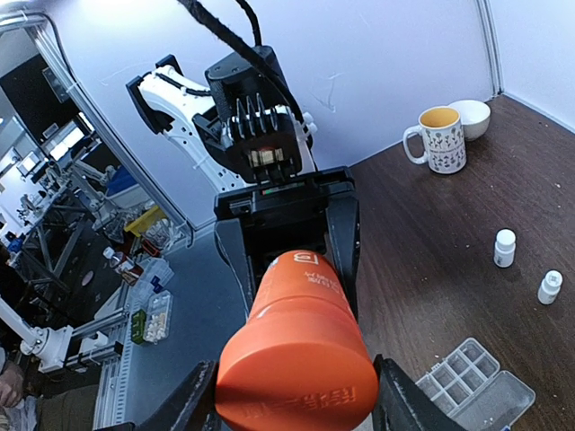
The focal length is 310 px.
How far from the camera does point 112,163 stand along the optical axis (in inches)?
46.67

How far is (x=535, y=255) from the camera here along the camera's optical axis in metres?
0.373

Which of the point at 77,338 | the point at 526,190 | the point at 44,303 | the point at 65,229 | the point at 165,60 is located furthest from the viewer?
the point at 65,229

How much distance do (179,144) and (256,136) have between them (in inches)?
16.80

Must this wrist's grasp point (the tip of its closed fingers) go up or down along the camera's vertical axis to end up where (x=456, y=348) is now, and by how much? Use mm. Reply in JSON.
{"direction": "down", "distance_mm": 132}

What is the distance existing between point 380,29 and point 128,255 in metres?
1.034

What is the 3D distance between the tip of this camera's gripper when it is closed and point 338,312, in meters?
0.026

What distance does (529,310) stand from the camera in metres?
0.326

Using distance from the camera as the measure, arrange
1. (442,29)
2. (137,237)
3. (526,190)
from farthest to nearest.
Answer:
(137,237) → (442,29) → (526,190)

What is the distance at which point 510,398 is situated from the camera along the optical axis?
26.4cm

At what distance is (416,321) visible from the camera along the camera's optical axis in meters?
0.409

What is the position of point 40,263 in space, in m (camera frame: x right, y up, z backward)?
(-2.785, -0.557, -2.550)

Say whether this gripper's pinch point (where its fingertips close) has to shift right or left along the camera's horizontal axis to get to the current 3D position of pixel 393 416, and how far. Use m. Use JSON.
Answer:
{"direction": "right", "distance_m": 0.023}

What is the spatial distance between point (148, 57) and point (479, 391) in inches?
33.49

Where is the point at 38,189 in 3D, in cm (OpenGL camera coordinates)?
(-332.6, 31.8, -302.2)

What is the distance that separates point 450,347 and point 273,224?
0.329m

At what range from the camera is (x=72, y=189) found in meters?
3.385

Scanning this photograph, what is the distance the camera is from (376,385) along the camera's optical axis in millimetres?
78

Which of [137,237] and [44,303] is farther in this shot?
[44,303]

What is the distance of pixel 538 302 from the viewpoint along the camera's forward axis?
32.6 cm

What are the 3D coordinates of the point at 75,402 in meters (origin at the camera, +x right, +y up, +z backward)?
(-0.589, -0.514, -0.568)

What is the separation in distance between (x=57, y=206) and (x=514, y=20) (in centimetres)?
469.4

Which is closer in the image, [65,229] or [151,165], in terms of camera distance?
[151,165]

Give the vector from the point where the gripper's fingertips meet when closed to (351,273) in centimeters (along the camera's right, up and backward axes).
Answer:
(3.3, 1.9, -8.1)

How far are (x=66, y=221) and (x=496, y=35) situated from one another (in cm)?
470.5

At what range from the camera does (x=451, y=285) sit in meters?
0.419

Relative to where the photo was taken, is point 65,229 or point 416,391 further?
point 65,229
